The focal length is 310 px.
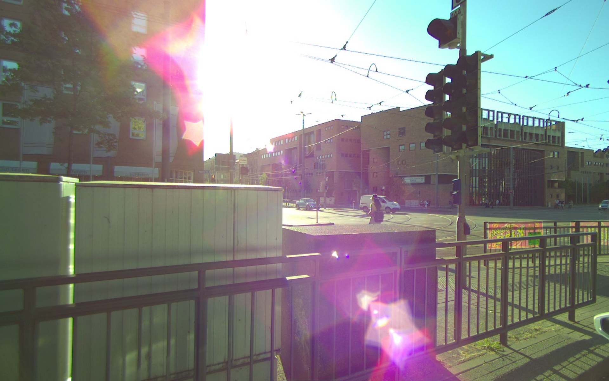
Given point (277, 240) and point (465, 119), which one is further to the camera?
point (277, 240)

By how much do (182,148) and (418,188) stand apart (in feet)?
147

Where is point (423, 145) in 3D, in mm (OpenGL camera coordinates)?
(2026, 777, -5401)

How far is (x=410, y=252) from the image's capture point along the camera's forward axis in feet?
28.7

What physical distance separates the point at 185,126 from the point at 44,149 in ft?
33.6

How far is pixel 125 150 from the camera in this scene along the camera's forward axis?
24.8 metres

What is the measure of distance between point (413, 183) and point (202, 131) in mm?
49890

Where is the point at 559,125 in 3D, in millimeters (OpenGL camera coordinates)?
(62236, 15846, -77106)

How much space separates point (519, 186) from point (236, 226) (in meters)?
70.6

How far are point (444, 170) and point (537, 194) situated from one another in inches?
1077

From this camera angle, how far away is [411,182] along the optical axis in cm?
6629

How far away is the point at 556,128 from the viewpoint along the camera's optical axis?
7629 centimetres

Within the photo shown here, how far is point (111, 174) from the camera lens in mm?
24313

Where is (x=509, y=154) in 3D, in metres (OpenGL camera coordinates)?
(42.61, 7.73, -65.55)

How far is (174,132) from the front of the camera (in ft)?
87.0

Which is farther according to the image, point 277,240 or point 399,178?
point 399,178

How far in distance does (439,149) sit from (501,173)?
2805 inches

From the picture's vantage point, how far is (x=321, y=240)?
36.3 feet

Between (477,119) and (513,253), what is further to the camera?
(513,253)

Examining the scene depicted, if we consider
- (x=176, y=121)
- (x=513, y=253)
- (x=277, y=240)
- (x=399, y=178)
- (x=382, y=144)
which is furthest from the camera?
(x=382, y=144)

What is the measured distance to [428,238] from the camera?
1163cm

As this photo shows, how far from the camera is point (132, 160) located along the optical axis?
2501 cm

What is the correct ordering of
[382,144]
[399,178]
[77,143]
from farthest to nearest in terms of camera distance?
[382,144] > [399,178] > [77,143]
